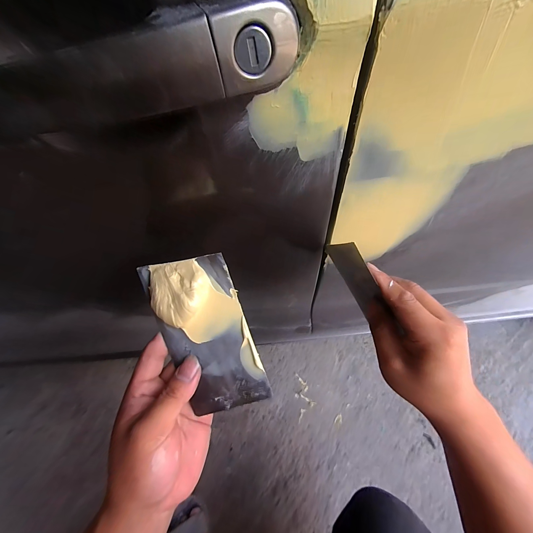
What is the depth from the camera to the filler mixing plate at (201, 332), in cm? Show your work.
Edge pixels: (179, 261), (235, 407)
Physical size parallel to the image plane ≈ 12.8 cm
Apparent size = sqrt((235 - 179)^2 + (407 - 261)^2) = 156 px
Focal length ≈ 260 px
Distance from the camera = focal length * physical size / apparent size = 260 * 12.8 / 156 = 21.3 cm
